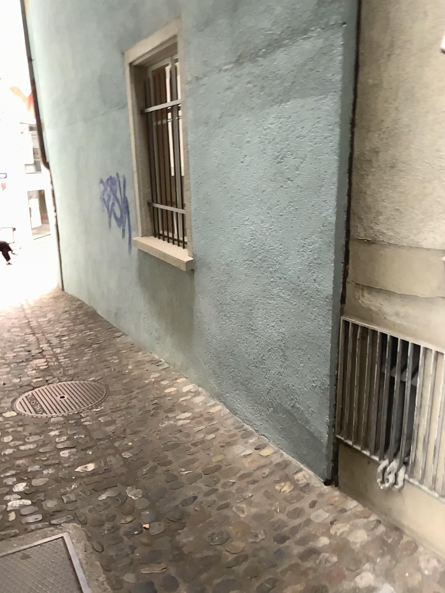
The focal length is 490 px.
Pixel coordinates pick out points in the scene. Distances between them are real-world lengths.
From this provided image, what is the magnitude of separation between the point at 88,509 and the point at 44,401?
157cm

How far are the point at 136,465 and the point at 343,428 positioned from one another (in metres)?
1.22

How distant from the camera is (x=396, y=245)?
198 cm

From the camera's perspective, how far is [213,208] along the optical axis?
3.30 m

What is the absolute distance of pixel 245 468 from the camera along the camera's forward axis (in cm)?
274

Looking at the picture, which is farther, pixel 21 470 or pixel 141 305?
pixel 141 305

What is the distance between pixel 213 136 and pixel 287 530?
228cm

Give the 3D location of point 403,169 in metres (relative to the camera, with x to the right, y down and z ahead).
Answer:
(0.70, -0.46, 1.89)

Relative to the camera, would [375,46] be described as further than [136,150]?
No

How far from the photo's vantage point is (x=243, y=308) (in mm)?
3074

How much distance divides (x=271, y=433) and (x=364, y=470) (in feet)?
2.48

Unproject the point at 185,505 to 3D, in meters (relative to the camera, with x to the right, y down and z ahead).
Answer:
(-0.18, 1.08, 2.47)

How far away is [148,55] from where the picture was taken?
3.93 metres

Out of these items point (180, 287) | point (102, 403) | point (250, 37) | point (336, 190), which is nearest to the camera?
point (336, 190)

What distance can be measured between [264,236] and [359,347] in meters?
0.84

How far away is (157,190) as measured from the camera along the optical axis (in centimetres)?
438

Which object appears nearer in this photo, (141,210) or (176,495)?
(176,495)

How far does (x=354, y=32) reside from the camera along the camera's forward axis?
6.56 feet

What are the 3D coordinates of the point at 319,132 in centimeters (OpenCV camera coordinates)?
(43, -69, 216)

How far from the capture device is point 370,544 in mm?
2098

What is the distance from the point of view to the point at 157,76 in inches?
163

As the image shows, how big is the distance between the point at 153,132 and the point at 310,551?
3.49 metres

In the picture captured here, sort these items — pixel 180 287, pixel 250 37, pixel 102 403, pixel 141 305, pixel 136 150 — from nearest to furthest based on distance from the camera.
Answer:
pixel 250 37 → pixel 102 403 → pixel 180 287 → pixel 136 150 → pixel 141 305
